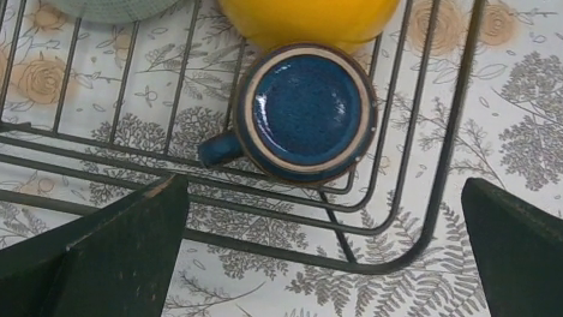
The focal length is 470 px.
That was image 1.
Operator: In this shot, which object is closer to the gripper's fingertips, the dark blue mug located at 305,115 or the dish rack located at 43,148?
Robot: The dark blue mug.
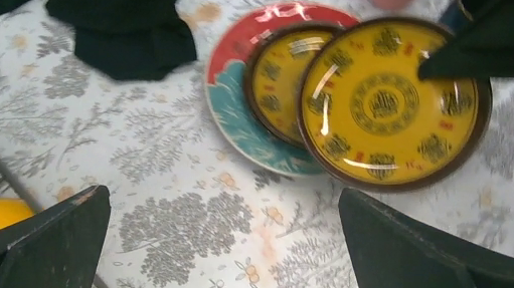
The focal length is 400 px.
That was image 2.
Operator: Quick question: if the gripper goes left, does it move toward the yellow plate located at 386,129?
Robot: No.
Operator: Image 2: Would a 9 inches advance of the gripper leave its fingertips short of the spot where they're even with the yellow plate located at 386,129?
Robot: No.
